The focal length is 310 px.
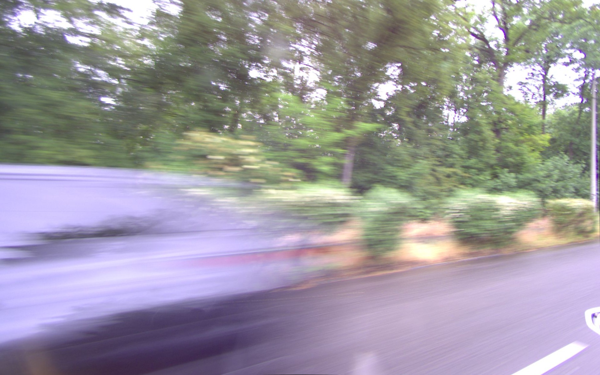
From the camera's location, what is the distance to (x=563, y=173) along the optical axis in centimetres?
2283

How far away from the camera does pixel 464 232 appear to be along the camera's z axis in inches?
298

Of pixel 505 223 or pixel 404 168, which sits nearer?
pixel 505 223

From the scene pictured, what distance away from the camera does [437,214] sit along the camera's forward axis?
1647 cm

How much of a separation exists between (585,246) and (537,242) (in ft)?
4.01

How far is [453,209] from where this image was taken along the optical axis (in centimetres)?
744

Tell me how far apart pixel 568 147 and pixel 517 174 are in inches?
649

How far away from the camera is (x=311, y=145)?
42.6ft

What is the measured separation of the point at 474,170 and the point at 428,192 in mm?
8136

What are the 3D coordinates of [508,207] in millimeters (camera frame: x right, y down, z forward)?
(5632, 458, 8403)

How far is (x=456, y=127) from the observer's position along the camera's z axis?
72.4 ft

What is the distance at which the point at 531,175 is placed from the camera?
21656mm

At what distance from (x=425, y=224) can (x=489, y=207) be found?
5.43 meters

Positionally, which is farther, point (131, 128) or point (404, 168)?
point (131, 128)

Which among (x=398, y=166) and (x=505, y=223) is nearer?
(x=505, y=223)

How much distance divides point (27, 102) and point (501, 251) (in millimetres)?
15111

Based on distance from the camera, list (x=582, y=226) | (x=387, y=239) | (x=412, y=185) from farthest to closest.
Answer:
1. (x=412, y=185)
2. (x=582, y=226)
3. (x=387, y=239)

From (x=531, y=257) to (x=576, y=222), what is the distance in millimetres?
5497

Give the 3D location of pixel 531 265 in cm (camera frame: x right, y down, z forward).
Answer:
(488, 156, 655)

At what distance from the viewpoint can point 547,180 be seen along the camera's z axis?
2118cm

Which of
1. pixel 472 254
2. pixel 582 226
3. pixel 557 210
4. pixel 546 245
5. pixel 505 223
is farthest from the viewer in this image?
pixel 582 226

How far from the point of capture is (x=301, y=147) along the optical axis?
43.4 ft

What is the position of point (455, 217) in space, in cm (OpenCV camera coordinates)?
(370, 65, 745)
